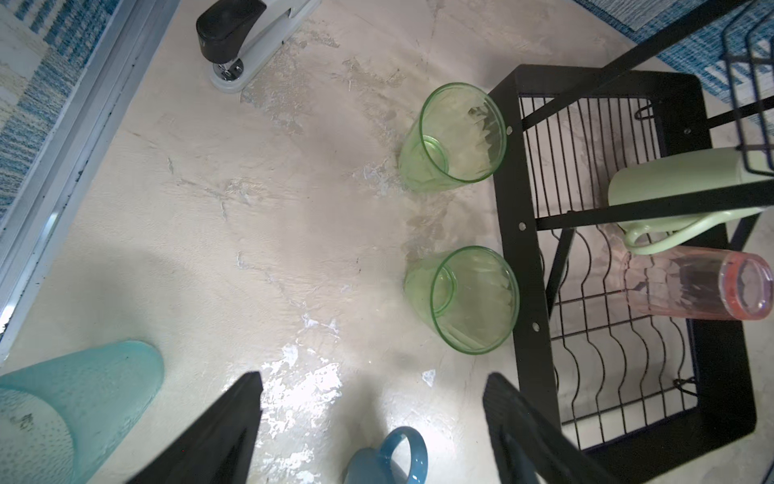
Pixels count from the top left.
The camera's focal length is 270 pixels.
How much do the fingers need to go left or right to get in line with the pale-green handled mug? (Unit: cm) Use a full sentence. The lateral offset of the pale-green handled mug from the gripper fingertips is 31.9 cm to the right.
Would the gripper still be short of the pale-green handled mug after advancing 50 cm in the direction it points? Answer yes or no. no
